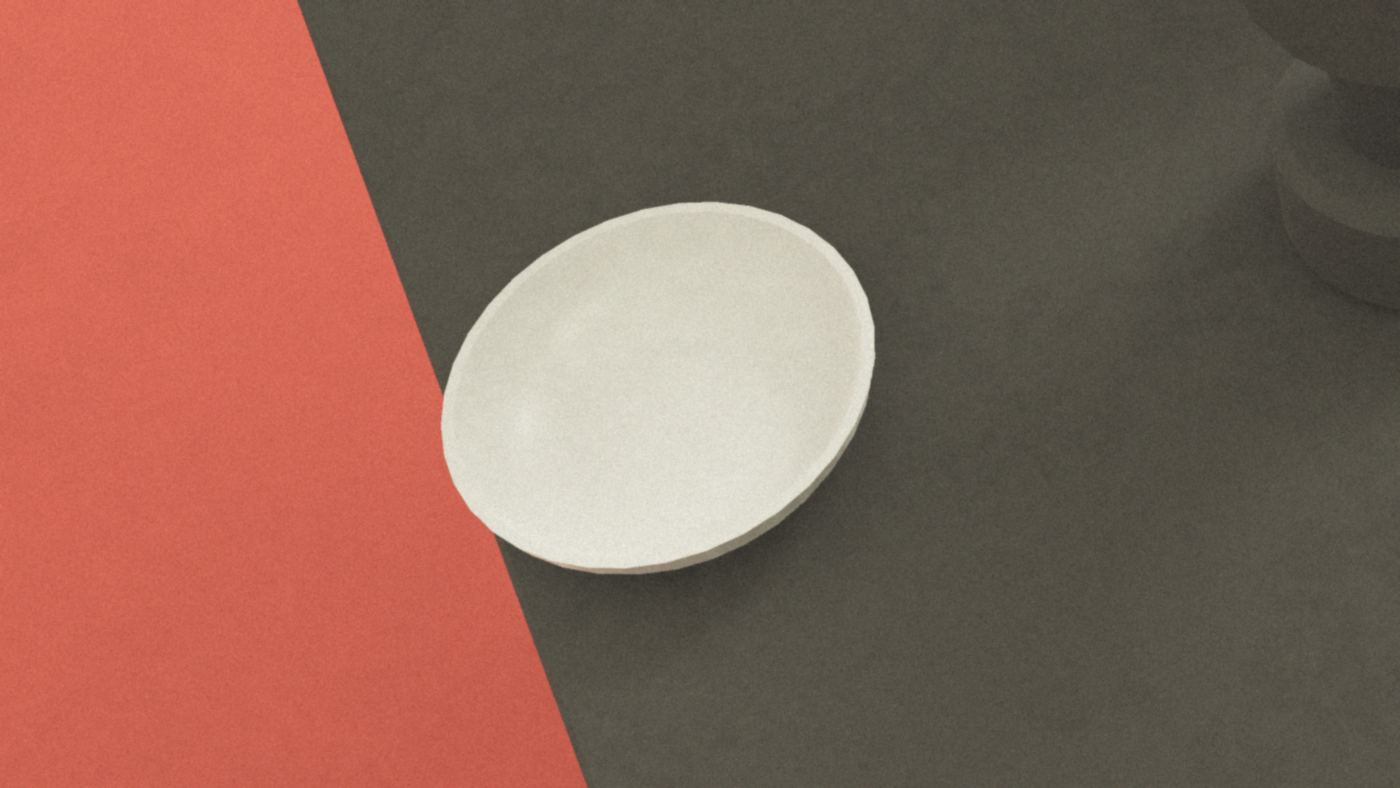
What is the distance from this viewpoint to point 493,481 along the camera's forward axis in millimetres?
667

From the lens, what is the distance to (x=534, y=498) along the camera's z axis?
66.9cm

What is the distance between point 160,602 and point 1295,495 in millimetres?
1185

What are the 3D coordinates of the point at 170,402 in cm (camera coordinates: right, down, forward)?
(-35.1, 0.6, 180.1)

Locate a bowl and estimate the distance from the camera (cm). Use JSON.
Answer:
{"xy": [659, 388], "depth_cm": 68.5}

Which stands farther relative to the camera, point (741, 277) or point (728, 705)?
point (741, 277)

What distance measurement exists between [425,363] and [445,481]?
10.0cm

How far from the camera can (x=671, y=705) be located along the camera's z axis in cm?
63.3

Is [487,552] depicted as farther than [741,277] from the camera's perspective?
Yes

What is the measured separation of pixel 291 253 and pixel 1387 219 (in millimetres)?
1312

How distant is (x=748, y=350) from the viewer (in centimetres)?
68.4

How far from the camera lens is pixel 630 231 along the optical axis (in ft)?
2.273

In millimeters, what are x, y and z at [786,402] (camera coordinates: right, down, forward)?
(21, 2, 671)

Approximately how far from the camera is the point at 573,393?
69.1cm

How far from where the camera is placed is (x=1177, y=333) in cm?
65.5

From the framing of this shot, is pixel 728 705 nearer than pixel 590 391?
Yes

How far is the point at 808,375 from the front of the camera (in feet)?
2.204

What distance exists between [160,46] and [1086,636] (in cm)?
152.4
